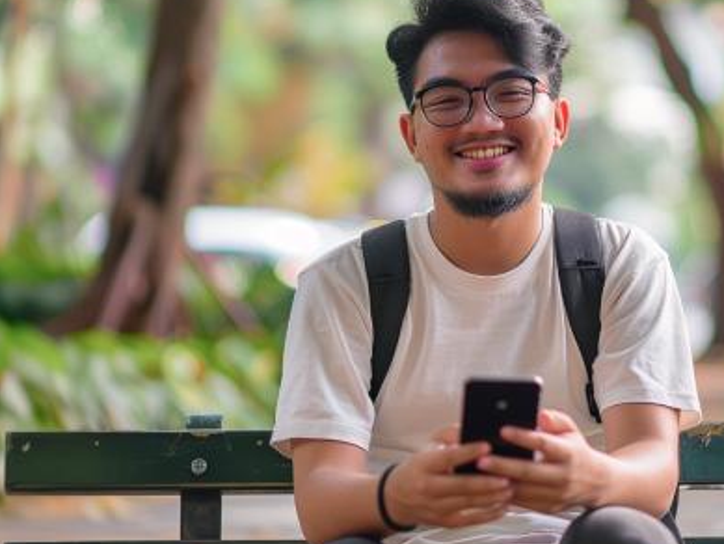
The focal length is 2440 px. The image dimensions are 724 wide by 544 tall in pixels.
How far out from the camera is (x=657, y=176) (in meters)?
58.5

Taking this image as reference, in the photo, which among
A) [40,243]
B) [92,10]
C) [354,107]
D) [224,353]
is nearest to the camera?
[224,353]

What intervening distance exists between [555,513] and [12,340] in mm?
7682

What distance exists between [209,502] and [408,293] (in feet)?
2.17

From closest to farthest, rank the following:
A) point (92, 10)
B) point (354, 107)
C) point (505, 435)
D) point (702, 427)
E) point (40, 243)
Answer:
point (505, 435)
point (702, 427)
point (40, 243)
point (92, 10)
point (354, 107)

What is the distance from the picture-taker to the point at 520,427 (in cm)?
349

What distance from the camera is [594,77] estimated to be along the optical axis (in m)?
51.5

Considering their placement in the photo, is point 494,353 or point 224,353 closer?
point 494,353

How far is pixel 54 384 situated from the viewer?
10.4m

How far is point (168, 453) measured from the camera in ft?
14.1

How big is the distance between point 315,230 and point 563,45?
29.1 metres

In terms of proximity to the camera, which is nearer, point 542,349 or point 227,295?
point 542,349

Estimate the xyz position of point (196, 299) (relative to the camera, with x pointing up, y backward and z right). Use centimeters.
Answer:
(-17, -1508, -102)

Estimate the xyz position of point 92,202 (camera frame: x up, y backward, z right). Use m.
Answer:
(1.16, -40.72, -4.46)

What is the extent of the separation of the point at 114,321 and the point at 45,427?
3.14 m

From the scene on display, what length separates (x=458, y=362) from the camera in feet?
12.8

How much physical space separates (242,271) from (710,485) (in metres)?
13.0

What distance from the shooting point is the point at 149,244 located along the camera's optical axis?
13348mm

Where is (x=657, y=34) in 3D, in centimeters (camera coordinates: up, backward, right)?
(205, -2098, 255)

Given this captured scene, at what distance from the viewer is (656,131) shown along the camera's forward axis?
57.5 meters

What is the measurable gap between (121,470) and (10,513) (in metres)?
5.75

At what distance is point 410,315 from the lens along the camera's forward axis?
3936mm

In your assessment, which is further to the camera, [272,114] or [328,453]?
[272,114]
